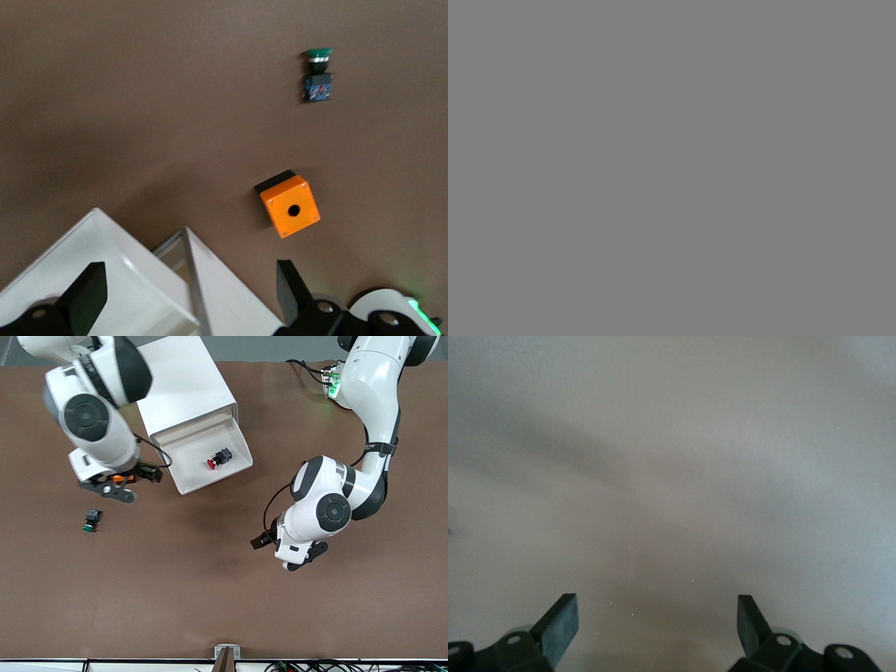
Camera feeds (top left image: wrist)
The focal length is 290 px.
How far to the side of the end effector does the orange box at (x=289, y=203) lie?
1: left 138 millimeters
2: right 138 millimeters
2: right 138 millimeters
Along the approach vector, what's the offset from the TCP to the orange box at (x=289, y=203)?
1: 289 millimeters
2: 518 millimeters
1: 289 millimeters
